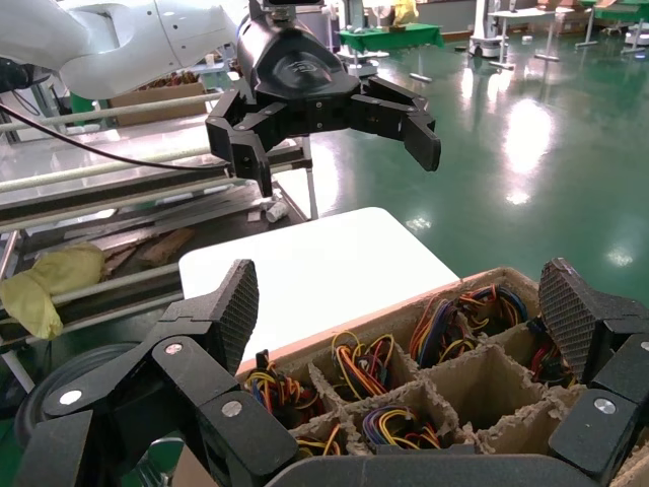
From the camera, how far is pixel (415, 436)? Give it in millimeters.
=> 412 mm.
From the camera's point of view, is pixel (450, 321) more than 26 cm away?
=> yes
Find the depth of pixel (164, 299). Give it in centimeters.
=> Approximately 164.7 cm.
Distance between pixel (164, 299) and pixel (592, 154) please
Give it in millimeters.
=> 3056 mm or so.
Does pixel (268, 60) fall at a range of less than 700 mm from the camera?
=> yes
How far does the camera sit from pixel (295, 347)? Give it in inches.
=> It's roughly 18.7 in from the lens.
